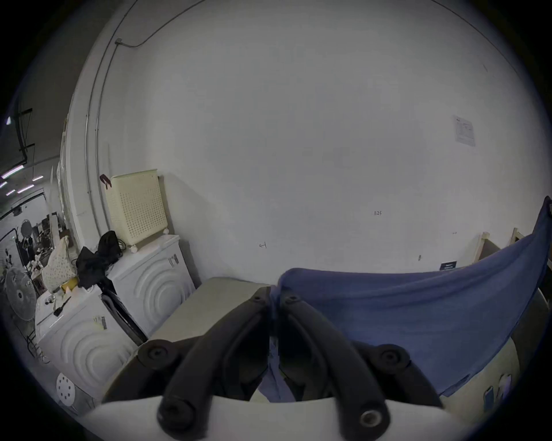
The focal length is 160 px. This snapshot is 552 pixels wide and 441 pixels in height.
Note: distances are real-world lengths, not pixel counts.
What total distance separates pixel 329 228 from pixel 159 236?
3.748ft

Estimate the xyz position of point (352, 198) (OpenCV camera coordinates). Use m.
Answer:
(0.373, -0.112, 0.744)

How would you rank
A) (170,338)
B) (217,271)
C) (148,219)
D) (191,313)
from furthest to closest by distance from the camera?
(217,271) > (148,219) > (191,313) > (170,338)

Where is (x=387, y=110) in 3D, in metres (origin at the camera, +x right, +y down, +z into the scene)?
(0.542, -0.540, 0.548)

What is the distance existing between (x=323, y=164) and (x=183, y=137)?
890mm

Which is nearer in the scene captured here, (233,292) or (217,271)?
(233,292)

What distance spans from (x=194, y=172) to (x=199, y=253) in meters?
0.603

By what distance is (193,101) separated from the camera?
0.764m

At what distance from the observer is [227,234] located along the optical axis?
39.60 inches

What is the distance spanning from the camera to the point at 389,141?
601mm

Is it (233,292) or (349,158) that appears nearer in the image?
(349,158)

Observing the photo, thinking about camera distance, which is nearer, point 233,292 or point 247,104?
point 247,104

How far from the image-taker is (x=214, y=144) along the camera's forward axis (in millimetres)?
834

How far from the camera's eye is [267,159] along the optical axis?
2.596ft

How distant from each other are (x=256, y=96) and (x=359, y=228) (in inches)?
34.69

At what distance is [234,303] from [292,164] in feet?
2.685

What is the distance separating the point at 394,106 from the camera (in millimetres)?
528

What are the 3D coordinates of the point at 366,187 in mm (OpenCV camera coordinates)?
(442, -164, 707)

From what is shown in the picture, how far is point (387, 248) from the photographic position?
765 millimetres

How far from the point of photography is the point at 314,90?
613mm

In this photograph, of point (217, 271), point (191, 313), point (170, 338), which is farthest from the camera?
point (217, 271)

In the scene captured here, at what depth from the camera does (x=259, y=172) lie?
0.824 meters

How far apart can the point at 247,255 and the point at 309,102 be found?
938 millimetres
